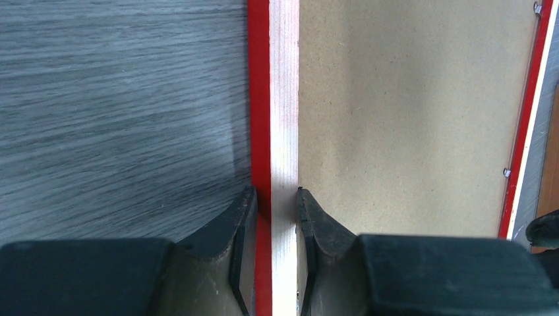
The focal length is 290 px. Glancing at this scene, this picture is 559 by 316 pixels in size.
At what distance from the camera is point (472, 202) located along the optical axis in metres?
0.294

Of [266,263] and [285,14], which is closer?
[285,14]

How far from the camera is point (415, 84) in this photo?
20.7cm

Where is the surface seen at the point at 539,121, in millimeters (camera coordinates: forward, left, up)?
(367, -339, 50)

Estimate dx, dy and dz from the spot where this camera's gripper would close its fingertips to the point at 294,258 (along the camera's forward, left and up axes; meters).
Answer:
(0.008, -0.011, -0.037)

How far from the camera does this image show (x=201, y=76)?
0.411ft

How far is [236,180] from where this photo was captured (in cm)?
14.4

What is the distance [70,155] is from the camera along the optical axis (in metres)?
0.105

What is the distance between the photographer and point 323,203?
0.569 feet

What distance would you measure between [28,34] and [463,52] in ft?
0.918

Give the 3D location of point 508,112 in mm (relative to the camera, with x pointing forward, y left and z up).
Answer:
(306, -249, 52)

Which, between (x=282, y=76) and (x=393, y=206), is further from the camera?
(x=393, y=206)

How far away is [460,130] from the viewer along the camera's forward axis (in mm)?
257

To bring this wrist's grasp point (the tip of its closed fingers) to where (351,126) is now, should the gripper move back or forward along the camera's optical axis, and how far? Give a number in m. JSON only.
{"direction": "forward", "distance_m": 0.027}

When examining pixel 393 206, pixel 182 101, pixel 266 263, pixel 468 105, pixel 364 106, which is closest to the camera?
pixel 182 101

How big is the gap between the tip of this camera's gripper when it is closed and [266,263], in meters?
0.037

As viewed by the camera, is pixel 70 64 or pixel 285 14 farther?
pixel 285 14

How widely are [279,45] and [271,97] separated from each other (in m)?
0.024

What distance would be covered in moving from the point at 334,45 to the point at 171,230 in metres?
0.128

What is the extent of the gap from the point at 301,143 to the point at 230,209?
0.062 metres

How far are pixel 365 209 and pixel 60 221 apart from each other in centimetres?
17.0

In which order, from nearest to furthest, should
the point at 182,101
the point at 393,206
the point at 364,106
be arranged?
the point at 182,101 < the point at 364,106 < the point at 393,206

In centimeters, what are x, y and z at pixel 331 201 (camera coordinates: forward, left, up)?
(17.8, -3.3, -2.6)

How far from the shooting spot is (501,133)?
30.4cm

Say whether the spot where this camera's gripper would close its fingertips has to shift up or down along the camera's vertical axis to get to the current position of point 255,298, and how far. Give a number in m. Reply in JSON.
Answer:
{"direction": "down", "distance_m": 0.060}

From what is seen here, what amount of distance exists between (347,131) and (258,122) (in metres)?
0.064

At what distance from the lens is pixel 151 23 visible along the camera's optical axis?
11.1 cm
